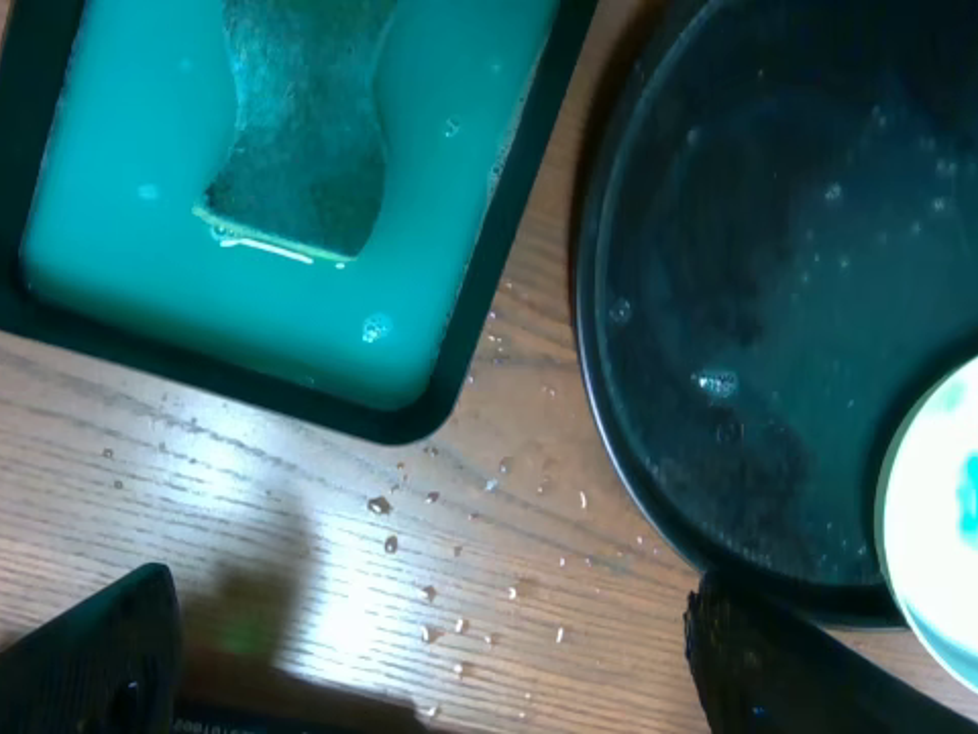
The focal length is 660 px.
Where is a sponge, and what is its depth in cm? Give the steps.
Position in the image: (304, 141)
Edges: (238, 115), (381, 134)
Span in the image = sqrt((381 - 238)**2 + (134 - 115)**2) = 144 px
Real span ~ 5.3 cm
Depth = focal length * real span / span in the image = 660 * 5.3 / 144 = 24.3 cm
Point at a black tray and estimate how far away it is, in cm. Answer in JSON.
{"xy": [775, 266], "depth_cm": 30.8}
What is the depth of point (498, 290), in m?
0.295
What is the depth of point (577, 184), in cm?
29.1
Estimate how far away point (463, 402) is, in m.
0.303
